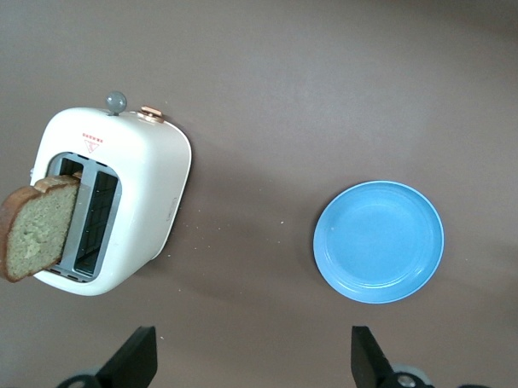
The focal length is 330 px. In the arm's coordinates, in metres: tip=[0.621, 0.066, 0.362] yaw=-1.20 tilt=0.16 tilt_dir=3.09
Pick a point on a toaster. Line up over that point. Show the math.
Toaster: pixel (130, 158)
Where the gripper would land: (284, 192)
Error right in the picture ≈ -0.163 m
Error up in the picture ≈ 0.072 m
Picture right, in the arm's axes = (cos(yaw), sin(yaw)) = (cos(-1.20), sin(-1.20)) = (0.362, -0.932)
Picture up, in the arm's axes = (-sin(yaw), cos(yaw)) = (0.932, 0.362)
Move = error right * picture right + error up * picture up = -0.163 * (0.362, -0.932) + 0.072 * (0.932, 0.362) = (0.008, 0.178) m
Target = tip + move = (0.621, 0.066) + (0.008, 0.178) = (0.629, 0.244) m
Distance to move = sqrt(0.008^2 + 0.178^2) = 0.178 m
Lined up before the move (within 0.02 m)? 0.178 >= 0.02, so no
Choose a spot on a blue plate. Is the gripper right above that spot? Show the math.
Blue plate: pixel (378, 243)
Where the gripper would land: (284, 192)
Error right in the picture ≈ 0.150 m
Error up in the picture ≈ -0.082 m
Picture right, in the arm's axes = (cos(yaw), sin(yaw)) = (cos(-1.20), sin(-1.20)) = (0.362, -0.932)
Picture up, in the arm's axes = (-sin(yaw), cos(yaw)) = (0.932, 0.362)
Move = error right * picture right + error up * picture up = 0.150 * (0.362, -0.932) + (-0.082) * (0.932, 0.362) = (-0.022, -0.169) m
Target = tip + move = (0.621, 0.066) + (-0.022, -0.169) = (0.599, -0.103) m
Distance to move = sqrt((-0.022)^2 + (-0.169)^2) = 0.170 m
Lined up (within 0.02 m)? 0.170 >= 0.02, so no
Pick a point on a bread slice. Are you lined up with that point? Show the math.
Bread slice: pixel (37, 212)
Where the gripper would land: (284, 192)
Error right in the picture ≈ -0.241 m
Error up in the picture ≈ 0.022 m, ignoring height (the point only appears below the landing spot because of the viewpoint)
Picture right, in the arm's axes = (cos(yaw), sin(yaw)) = (cos(-1.20), sin(-1.20)) = (0.362, -0.932)
Picture up, in the arm's axes = (-sin(yaw), cos(yaw)) = (0.932, 0.362)
Move = error right * picture right + error up * picture up = -0.241 * (0.362, -0.932) + 0.022 * (0.932, 0.362) = (-0.067, 0.233) m
Target = tip + move = (0.621, 0.066) + (-0.067, 0.233) = (0.554, 0.299) m
Distance to move = sqrt((-0.067)^2 + 0.233^2) = 0.242 m
Lined up (within 0.02 m)? 0.242 >= 0.02, so no
